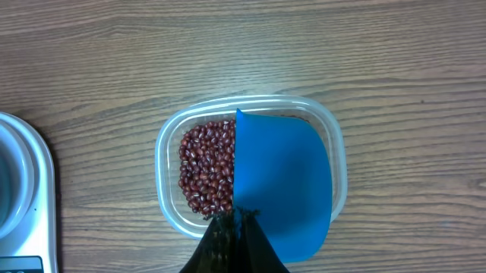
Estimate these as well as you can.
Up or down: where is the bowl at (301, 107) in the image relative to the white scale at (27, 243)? up
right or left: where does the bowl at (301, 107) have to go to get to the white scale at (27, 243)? left
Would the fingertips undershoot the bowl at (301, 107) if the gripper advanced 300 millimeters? no
